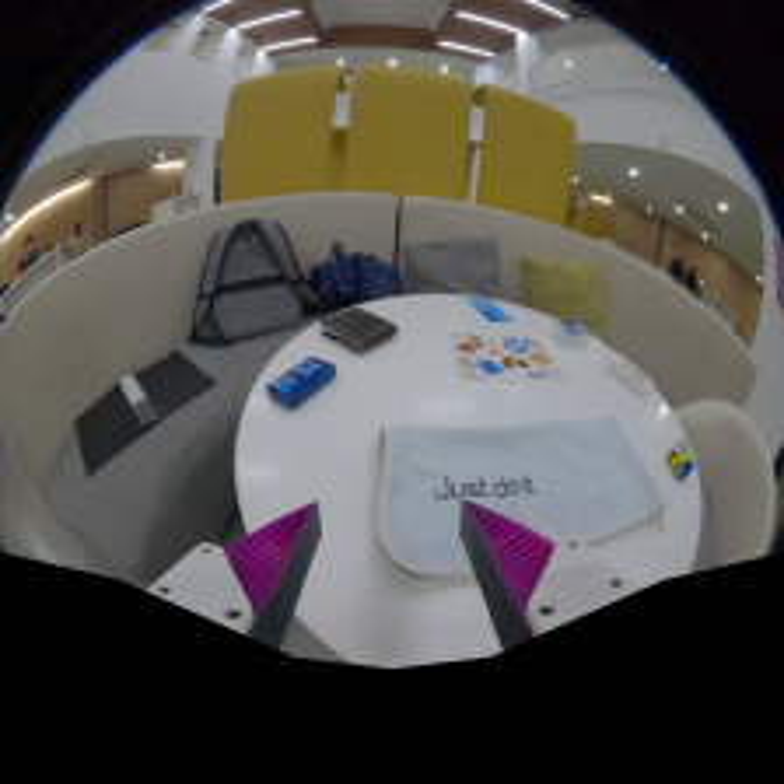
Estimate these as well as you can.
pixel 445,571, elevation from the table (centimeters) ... 1.8
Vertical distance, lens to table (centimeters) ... 27.6
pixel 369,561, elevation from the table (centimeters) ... 0.0
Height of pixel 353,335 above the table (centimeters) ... 2.4
